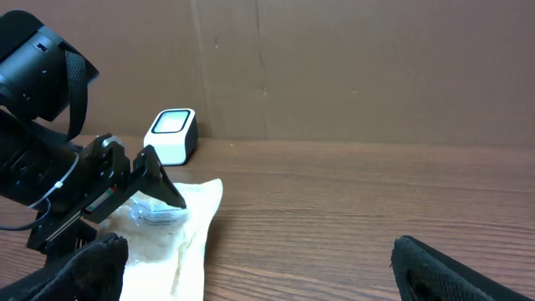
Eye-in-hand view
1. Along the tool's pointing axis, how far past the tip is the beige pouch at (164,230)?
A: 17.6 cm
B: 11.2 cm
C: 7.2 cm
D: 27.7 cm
A: 17.6 cm
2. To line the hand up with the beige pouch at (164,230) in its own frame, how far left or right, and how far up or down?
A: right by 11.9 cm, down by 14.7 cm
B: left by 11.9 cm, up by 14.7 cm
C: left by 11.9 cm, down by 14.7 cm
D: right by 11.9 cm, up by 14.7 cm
C: left by 11.9 cm, down by 14.7 cm
